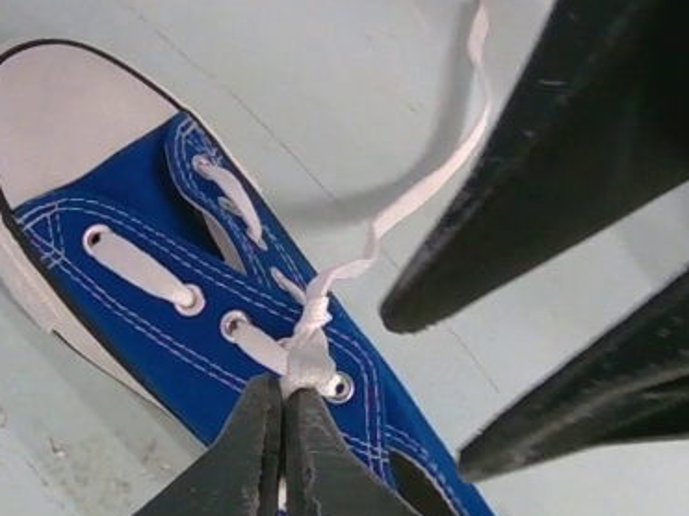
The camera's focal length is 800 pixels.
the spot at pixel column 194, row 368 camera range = 9.2 in
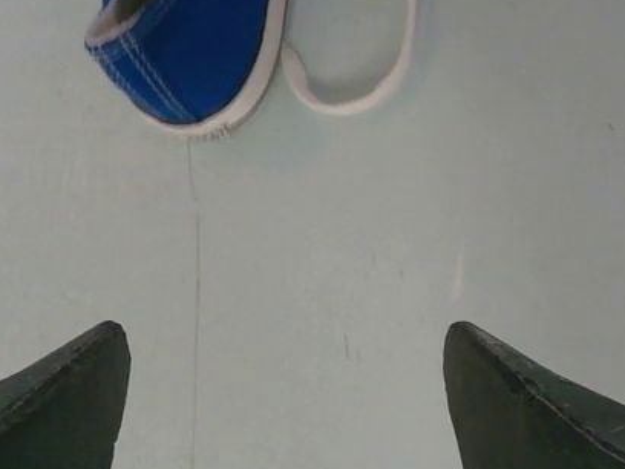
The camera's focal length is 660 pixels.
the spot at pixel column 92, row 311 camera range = 11.9 in
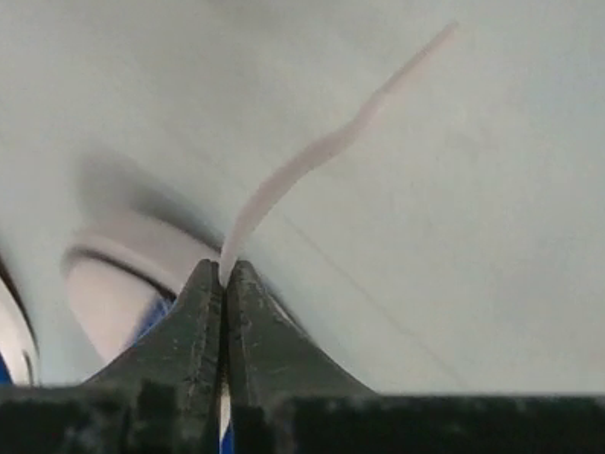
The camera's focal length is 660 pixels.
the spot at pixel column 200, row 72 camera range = 8.6 in
